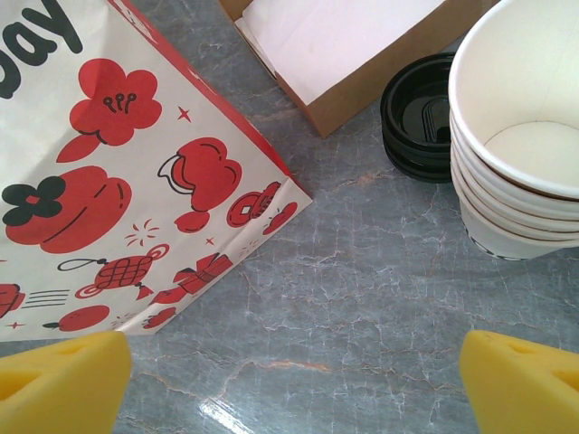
end effector to the bag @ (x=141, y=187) axial ... 116 millimeters
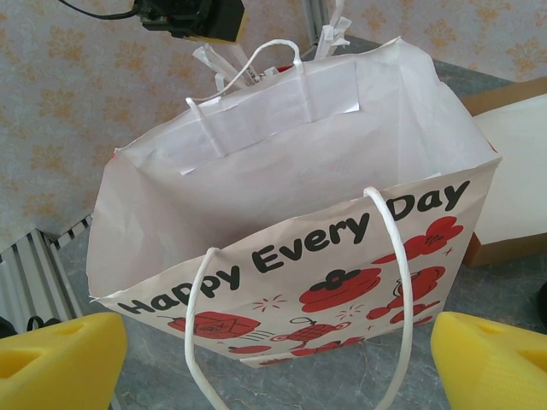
end effector to the bag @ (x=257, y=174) axial ... 207 millimeters
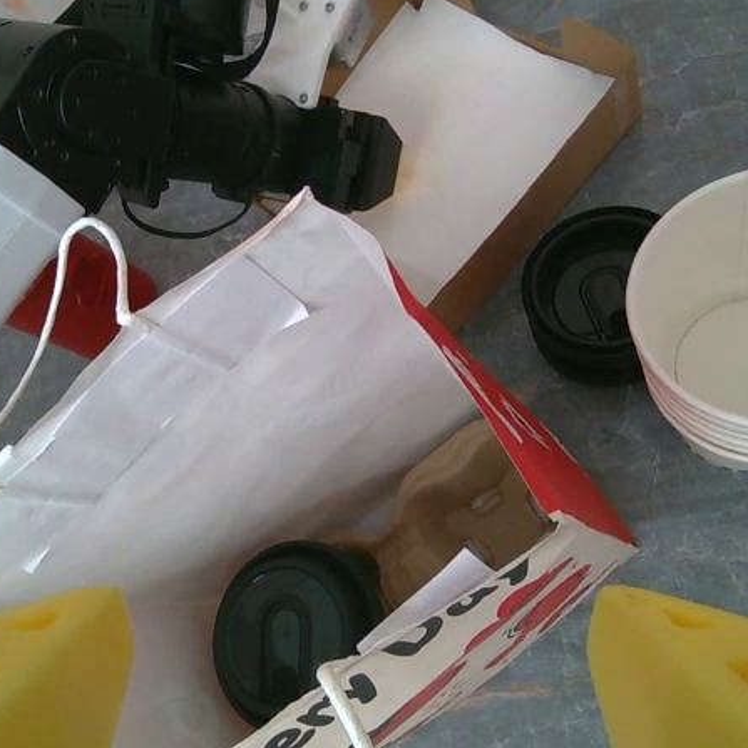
end effector to the bag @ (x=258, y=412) axial ... 162 millimeters
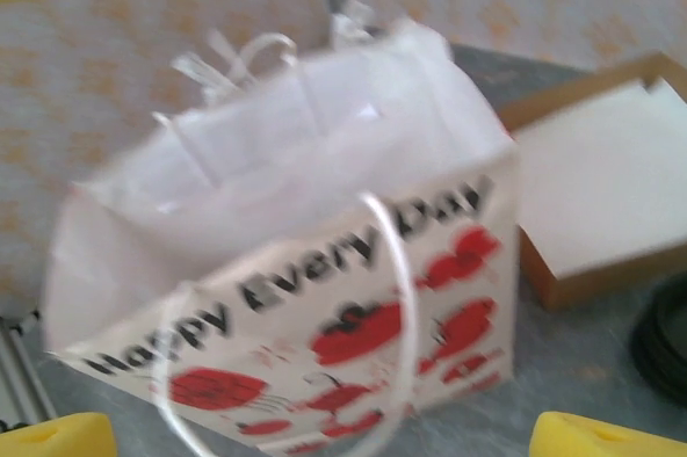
end effector to the bag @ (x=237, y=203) axial ... 226 millimeters
